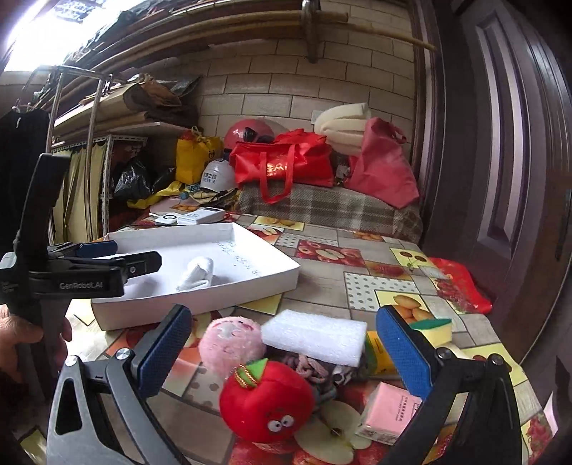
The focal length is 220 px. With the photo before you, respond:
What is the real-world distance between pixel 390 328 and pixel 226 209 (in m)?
0.91

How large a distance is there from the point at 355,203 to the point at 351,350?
27.32 inches

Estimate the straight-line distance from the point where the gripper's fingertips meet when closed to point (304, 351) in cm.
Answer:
6.9

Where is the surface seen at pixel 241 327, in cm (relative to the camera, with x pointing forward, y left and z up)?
(19.4, 4.0, -8.0)

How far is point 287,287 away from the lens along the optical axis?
0.34 meters

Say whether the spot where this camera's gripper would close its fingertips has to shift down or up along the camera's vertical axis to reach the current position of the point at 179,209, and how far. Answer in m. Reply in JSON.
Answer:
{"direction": "up", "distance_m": 0.153}

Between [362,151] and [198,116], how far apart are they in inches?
38.26

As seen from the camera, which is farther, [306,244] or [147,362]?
[306,244]

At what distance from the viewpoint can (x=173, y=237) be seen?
432 mm

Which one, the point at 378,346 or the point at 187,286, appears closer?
the point at 378,346

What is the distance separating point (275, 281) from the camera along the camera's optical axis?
31.3 cm

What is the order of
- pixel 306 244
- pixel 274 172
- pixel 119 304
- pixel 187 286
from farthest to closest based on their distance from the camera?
pixel 274 172, pixel 306 244, pixel 187 286, pixel 119 304

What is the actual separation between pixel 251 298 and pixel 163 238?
257mm

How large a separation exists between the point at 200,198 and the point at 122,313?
32.20 inches

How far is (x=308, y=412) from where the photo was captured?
0.12 m

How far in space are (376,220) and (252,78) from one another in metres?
1.01

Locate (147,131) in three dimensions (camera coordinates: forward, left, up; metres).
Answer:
(0.840, 0.674, 0.552)

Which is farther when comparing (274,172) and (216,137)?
(216,137)

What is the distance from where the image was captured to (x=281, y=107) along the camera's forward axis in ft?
3.35

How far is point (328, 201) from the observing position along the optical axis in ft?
2.62

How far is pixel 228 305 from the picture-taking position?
10.95 inches

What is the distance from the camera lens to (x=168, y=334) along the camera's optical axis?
81 mm

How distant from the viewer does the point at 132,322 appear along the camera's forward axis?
0.20 meters

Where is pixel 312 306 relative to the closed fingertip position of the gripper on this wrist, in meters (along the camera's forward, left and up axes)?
(0.182, -0.041, -0.057)

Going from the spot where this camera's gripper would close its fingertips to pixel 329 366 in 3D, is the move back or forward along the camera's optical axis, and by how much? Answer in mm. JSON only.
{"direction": "forward", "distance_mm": 42}

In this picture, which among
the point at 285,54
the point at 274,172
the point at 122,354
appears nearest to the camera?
the point at 122,354

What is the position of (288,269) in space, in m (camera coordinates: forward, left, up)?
(0.323, -0.007, -0.039)
